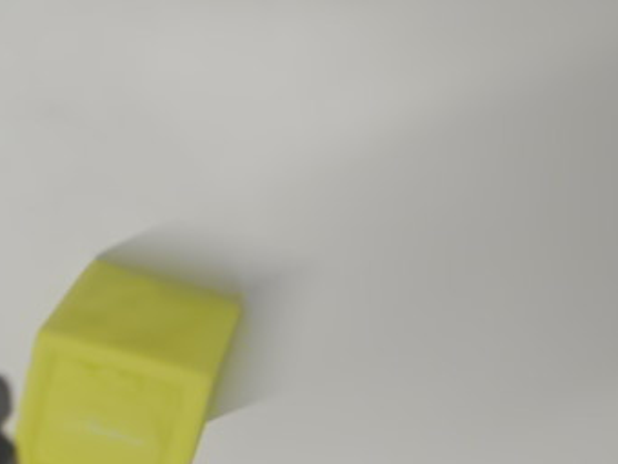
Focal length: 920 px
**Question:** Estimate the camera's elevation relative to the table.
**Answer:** 30.2 cm.

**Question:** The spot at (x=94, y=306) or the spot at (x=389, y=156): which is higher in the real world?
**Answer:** The spot at (x=94, y=306).

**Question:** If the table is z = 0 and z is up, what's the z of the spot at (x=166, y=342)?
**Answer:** 3.7 cm.

